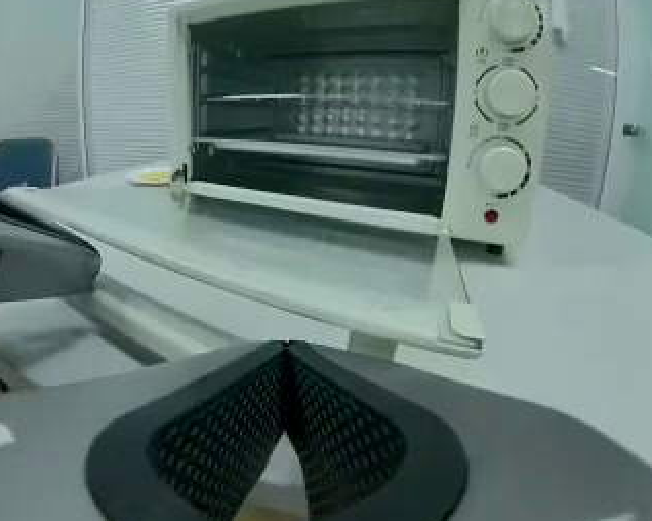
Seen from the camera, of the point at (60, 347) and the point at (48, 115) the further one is the point at (48, 115).
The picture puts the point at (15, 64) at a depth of ninety-one centimetres.
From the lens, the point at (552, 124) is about eighty-six centimetres away.
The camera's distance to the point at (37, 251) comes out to ten centimetres.
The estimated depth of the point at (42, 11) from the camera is seventy-nine centimetres.
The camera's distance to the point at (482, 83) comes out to twenty-one centimetres.
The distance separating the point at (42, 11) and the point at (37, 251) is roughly one hundred eighty-one centimetres.
